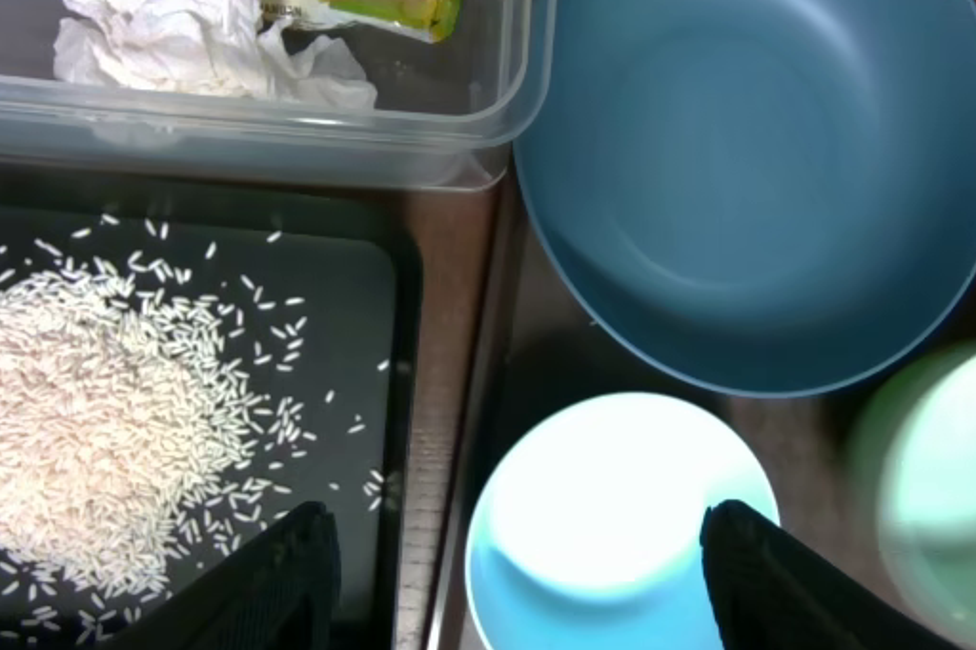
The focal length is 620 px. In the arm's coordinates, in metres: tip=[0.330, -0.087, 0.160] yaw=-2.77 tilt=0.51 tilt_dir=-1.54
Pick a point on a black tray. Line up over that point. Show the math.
Black tray: pixel (342, 260)
Where the gripper would land: (441, 402)
Gap right in the image ≈ -0.041 m
Gap up in the image ≈ 0.059 m
Image right, in the arm's axes = (cos(yaw), sin(yaw)) = (cos(-2.77), sin(-2.77)) = (-0.932, -0.363)
Image up, in the arm's axes = (-sin(yaw), cos(yaw)) = (0.363, -0.932)
Move = gap right × image right + gap up × image up = -0.041 × (-0.932, -0.363) + 0.059 × (0.363, -0.932) = (0.060, -0.040) m
New position = tip + move = (0.330, -0.087) + (0.060, -0.040) = (0.390, -0.127) m
Distance to move = √(0.060² + (-0.040)²) = 0.072 m
Lined up before the move (within 0.02 m)? 0.072 ≥ 0.02, so no
